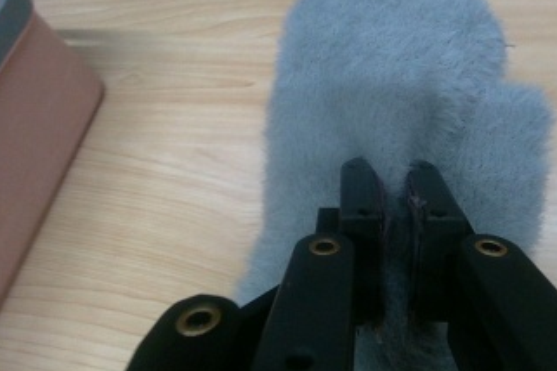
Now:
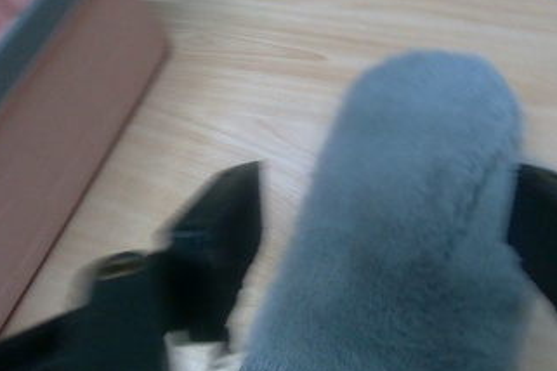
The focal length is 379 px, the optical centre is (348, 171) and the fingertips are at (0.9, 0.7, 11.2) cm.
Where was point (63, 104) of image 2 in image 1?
out of view
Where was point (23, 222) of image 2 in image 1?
out of view
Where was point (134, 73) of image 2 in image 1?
[70, 118]
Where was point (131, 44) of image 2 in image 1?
[63, 91]
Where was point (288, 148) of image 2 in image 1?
[229, 170]
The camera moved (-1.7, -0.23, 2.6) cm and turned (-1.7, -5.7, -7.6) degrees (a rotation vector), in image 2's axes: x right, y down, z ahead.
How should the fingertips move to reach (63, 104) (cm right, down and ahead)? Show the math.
Match in image 1: out of view, so can't triangulate
Depth by eye ≈ 20.7 cm
Right of the camera ≈ -15.8 cm
Down from the camera ≈ -3.7 cm
From the fingertips = (right, down, depth) − fingertips = (-15.8, -3.7, 20.7) − (0.9, 0.7, 11.2) = (-16.7, -4.4, 9.5) cm
Between the fingers? no
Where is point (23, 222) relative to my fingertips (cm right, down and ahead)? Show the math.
Match in image 1: out of view, so can't triangulate
Depth by eye ≈ 20.1 cm
Right of the camera ≈ -17.4 cm
Down from the camera ≈ 2.8 cm
From the fingertips = (right, down, depth) − fingertips = (-17.4, 2.8, 20.1) − (0.9, 0.7, 11.2) = (-18.3, 2.1, 8.9) cm
Between the fingers? no
